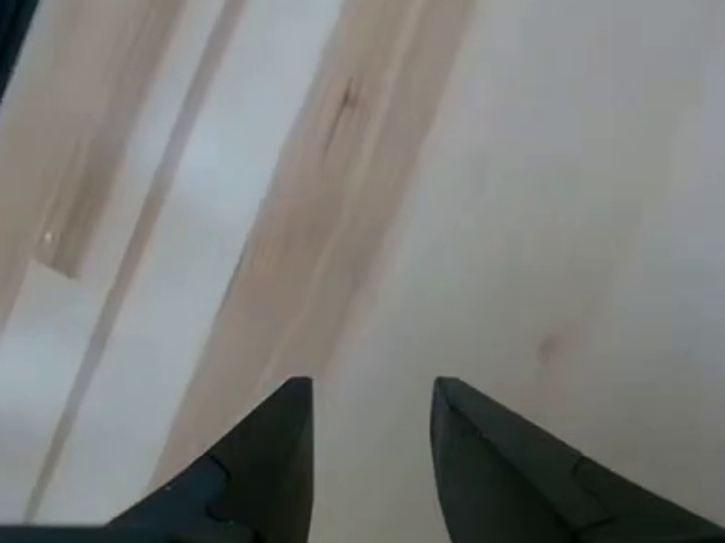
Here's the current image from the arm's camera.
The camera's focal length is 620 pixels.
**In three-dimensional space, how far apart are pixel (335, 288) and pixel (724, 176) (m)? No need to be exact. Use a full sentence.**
The segment joining pixel (335, 288) and pixel (724, 176) has a length of 0.08 m.

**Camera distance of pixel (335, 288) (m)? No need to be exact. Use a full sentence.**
Pixel (335, 288) has a depth from the camera of 0.15 m.

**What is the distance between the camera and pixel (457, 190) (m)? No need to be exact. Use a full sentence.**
Measured from the camera, pixel (457, 190) is 0.14 m away.

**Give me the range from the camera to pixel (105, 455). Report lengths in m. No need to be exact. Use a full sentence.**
The estimated depth of pixel (105, 455) from the camera is 0.17 m.

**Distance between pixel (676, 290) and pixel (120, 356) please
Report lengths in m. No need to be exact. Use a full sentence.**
The estimated distance from pixel (120, 356) to pixel (676, 290) is 0.15 m.

